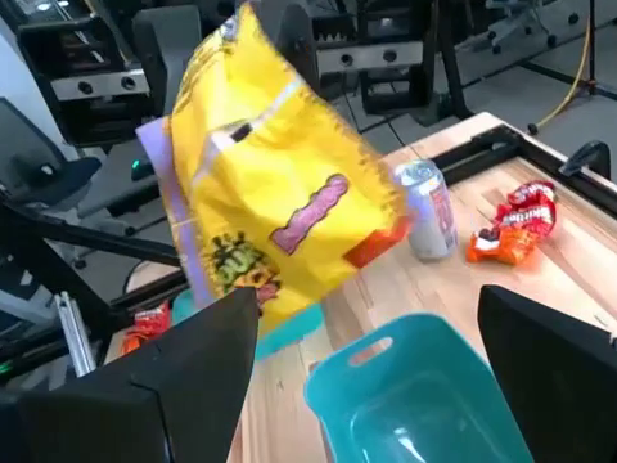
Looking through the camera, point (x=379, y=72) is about 20cm away.
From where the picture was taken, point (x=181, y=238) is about 12cm away.
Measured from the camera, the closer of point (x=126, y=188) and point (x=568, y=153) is point (x=126, y=188).
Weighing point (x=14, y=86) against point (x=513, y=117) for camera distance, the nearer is point (x=513, y=117).
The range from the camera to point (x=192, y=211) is 12cm.
